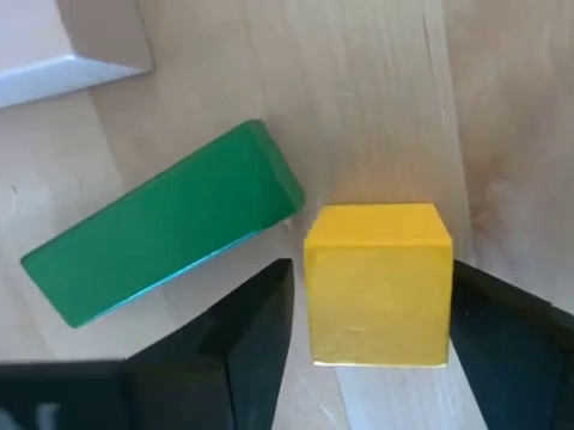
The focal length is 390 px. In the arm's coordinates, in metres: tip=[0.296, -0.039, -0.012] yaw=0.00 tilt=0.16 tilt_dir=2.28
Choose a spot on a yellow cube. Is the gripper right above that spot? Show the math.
Yellow cube: pixel (378, 281)
Where the gripper would land: (372, 277)
Gap right in the image ≈ 0.002 m
Gap up in the image ≈ 0.011 m
Image right, in the arm's axes = (cos(yaw), sin(yaw)) = (cos(0.00), sin(0.00)) = (1.000, 0.000)
Image up, in the arm's axes = (-sin(yaw), cos(yaw)) = (0.000, 1.000)
Move = gap right × image right + gap up × image up = 0.002 × (1.000, 0.000) + 0.011 × (0.000, 1.000) = (0.002, 0.011) m
New position = tip + move = (0.296, -0.039) + (0.002, 0.011) = (0.298, -0.028) m
Distance to move = √(0.002² + 0.011²) = 0.011 m
Lined up (within 0.02 m)? 0.011 < 0.02, so yes
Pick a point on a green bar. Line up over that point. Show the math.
Green bar: pixel (163, 256)
Where the gripper would land: (372, 277)
Gap right in the image ≈ -0.053 m
Gap up in the image ≈ 0.009 m
Image right, in the arm's axes = (cos(yaw), sin(yaw)) = (cos(0.00), sin(0.00)) = (1.000, 0.000)
Image up, in the arm's axes = (-sin(yaw), cos(yaw)) = (0.000, 1.000)
Move = gap right × image right + gap up × image up = -0.053 × (1.000, 0.000) + 0.009 × (0.000, 1.000) = (-0.053, 0.009) m
New position = tip + move = (0.296, -0.039) + (-0.053, 0.009) = (0.243, -0.030) m
Distance to move = √((-0.053)² + 0.009²) = 0.054 m
Lined up to begin with (within 0.02 m)? 0.054 ≥ 0.02, so no
